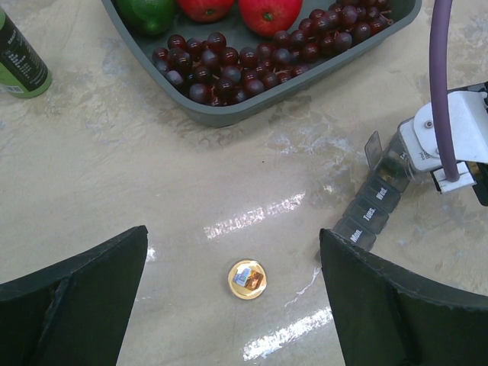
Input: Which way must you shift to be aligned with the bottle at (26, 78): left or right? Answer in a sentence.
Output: To bring the tool in line with the bottle at (26, 78), nudge it left.
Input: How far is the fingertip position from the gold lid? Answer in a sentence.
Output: The gold lid is located 153 mm from the end effector's fingertips.
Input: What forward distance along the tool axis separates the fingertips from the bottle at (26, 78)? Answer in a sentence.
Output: Along the gripper's pointing direction, the bottle at (26, 78) lies ahead of the fingertips by 206 mm.
